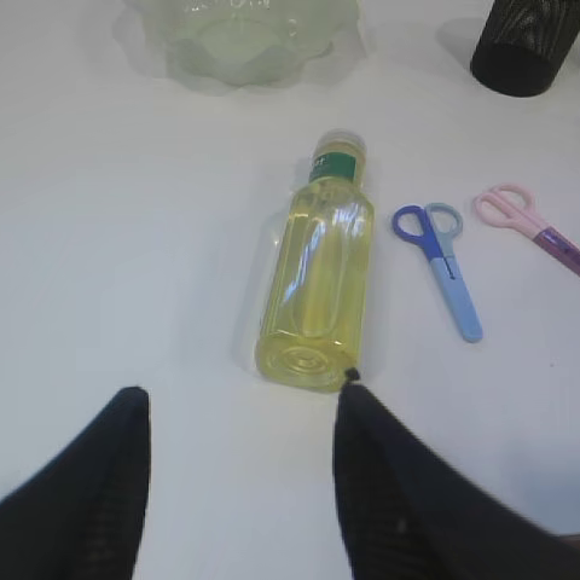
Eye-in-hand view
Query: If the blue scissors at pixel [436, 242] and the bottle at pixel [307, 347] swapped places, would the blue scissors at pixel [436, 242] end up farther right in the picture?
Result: No
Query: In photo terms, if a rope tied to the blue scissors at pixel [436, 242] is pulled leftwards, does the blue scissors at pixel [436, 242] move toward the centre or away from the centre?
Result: Toward the centre
